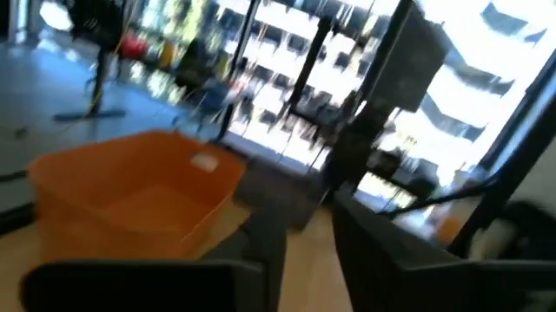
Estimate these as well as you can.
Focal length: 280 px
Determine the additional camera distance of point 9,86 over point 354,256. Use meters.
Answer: ~2.69 m.
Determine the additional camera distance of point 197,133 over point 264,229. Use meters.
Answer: ~3.35 m.
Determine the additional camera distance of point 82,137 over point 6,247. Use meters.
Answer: ~2.07 m.
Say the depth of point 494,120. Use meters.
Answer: ~3.30 m.
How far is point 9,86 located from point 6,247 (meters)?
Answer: ~3.50 m.
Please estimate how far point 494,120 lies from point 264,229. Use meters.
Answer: ~4.13 m.
